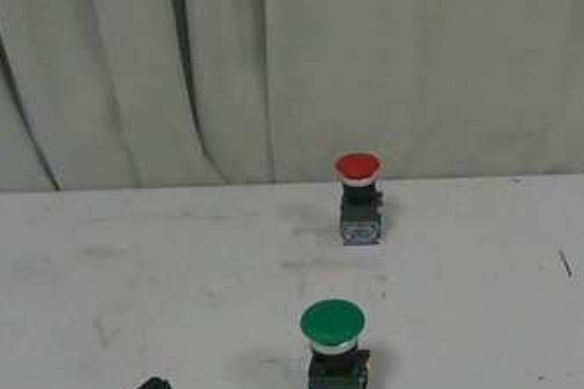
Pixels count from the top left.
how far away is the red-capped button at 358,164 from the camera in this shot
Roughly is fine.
58 cm.
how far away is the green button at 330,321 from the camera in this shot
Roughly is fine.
40 cm.
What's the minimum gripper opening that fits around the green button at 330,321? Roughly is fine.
4 cm.
